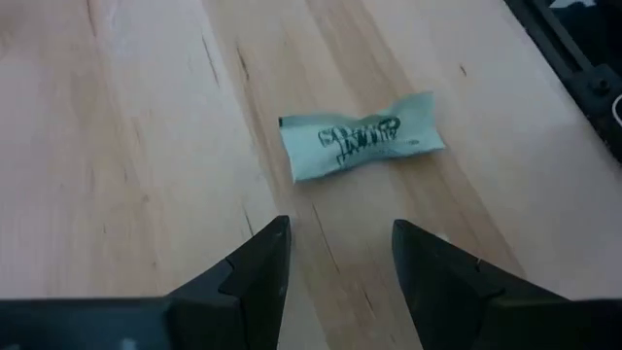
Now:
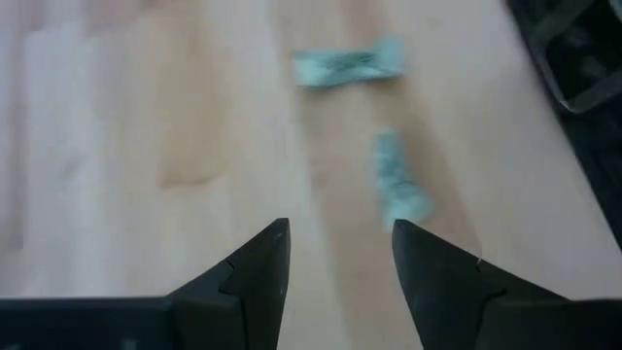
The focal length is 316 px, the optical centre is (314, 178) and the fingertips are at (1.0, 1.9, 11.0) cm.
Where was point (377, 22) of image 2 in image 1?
[388, 69]
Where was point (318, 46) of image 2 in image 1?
[307, 106]
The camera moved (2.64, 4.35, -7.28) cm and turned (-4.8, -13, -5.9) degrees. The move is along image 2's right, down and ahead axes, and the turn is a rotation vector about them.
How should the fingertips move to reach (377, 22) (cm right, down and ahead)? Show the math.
In image 1: (388, 69)
Lens distortion: small
Corrected for the turn = (388, 69) rotated by (4.8, 13, 5.9) degrees = (488, 40)
Shift in x = 488 - 377 = 111 px
Pixels from centre = 488 - 314 = 174 px
Depth = (focal length * move right - pixels from centre * move ahead) / shift = (316 * 2.64 - 174 * (-7.28)) / 111 = (834.24 - (-1266.72)) / 111 = 2100.96 / 111 = 18.9 cm
Right of the camera = (x - centre x) * depth / focal length = (377 - 314) * 18.9 / 316 = 3.8 cm
Down from the camera = (y - centre y) * depth / focal length = (22 - 178) * 18.9 / 316 = -9.3 cm
Offset = (right, down, depth) - fingertips = (3.8, -9.3, 18.9) - (1.0, 1.9, 11.0) = (2.8, -11.2, 7.9) cm
If I closed now, would that point be between the fingertips? no
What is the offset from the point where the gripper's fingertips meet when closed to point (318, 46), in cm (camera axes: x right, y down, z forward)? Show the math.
In image 1: (307, 106)
Lens distortion: small
Corrected for the turn = (307, 106) rotated by (4.8, 13, 5.9) degrees = (390, 79)
Shift in x = 390 - 318 = 72 px
Pixels from centre = 390 - 314 = 76 px
Depth = (focal length * move right - pixels from centre * move ahead) / shift = (316 * 2.64 - 76 * (-7.28)) / 72 = (834.24 - (-553.28)) / 72 = 1387.52 / 72 = 19.3 cm
Right of the camera = (x - centre x) * depth / focal length = (318 - 314) * 19.3 / 316 = 0.2 cm
Down from the camera = (y - centre y) * depth / focal length = (46 - 178) * 19.3 / 316 = -8.1 cm
Offset = (right, down, depth) - fingertips = (0.2, -8.1, 19.3) - (1.0, 1.9, 11.0) = (-0.8, -10.0, 8.3) cm
If I closed now, would that point be between the fingertips? no
